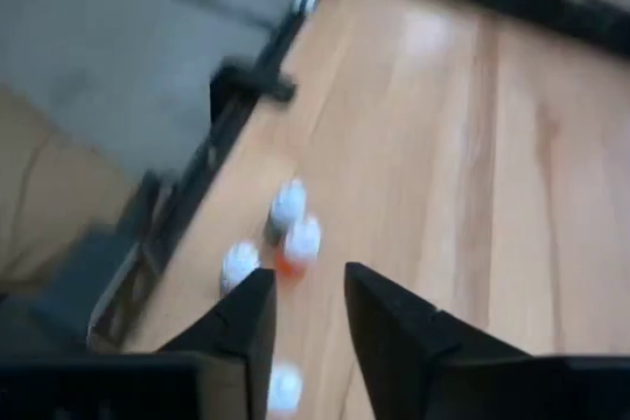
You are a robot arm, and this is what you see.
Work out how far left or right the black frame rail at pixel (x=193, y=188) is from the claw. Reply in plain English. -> Seen from the wrist camera, the black frame rail at pixel (x=193, y=188) is offset from the fingertips by 6.2 cm to the left.
